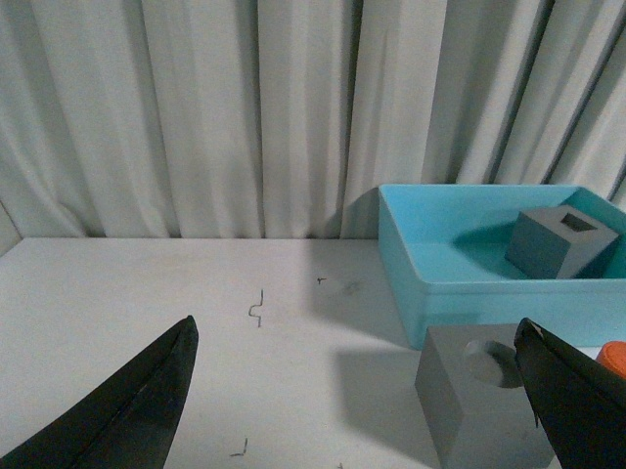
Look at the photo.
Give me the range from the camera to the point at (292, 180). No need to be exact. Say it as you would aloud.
Fifty-seven centimetres.
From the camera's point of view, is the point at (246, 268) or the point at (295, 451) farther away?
The point at (246, 268).
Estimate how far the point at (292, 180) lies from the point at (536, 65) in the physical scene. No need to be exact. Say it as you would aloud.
Thirty-five centimetres.
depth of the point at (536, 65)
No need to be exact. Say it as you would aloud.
Fifty centimetres.
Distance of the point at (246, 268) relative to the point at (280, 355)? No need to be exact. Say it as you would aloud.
Seventeen centimetres.
